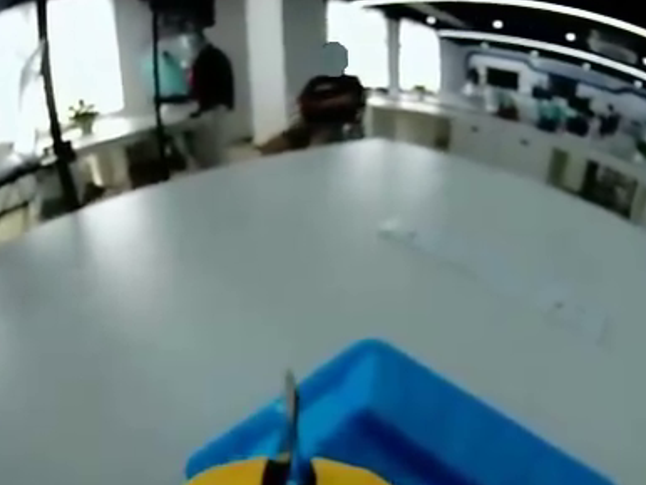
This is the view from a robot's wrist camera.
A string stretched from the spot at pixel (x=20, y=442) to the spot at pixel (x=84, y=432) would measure 2.2 in.
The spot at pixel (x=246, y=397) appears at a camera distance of 8.3 in.
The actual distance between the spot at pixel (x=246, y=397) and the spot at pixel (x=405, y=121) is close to 129.4 in.
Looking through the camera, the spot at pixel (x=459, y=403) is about 6.1 in away.
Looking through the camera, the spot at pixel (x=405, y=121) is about 123.5 in away.
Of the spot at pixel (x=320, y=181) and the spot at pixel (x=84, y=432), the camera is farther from the spot at pixel (x=320, y=181).
